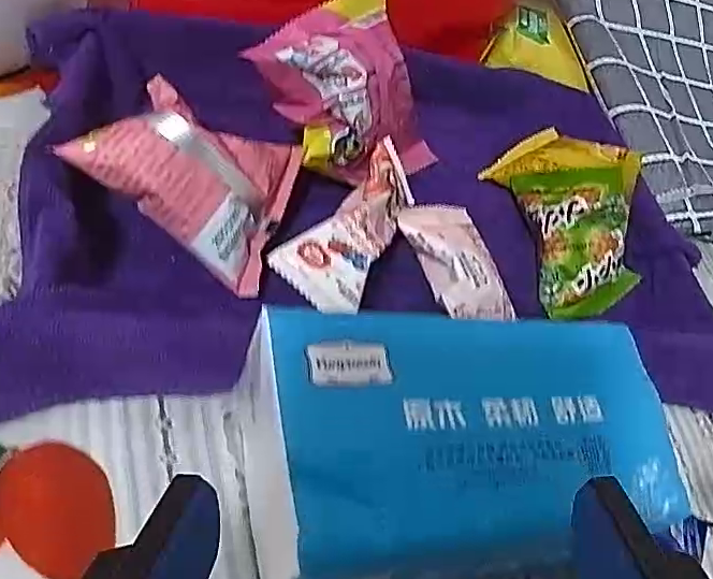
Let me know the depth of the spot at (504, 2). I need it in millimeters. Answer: ~377 millimeters.
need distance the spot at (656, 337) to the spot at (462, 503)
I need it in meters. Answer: ~0.163 meters.
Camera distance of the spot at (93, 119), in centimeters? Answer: ~28.3 centimeters.
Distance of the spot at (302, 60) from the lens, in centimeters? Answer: ~28.2 centimeters.
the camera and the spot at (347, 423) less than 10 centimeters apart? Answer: No.
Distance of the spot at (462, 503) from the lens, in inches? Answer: ~7.4 inches.
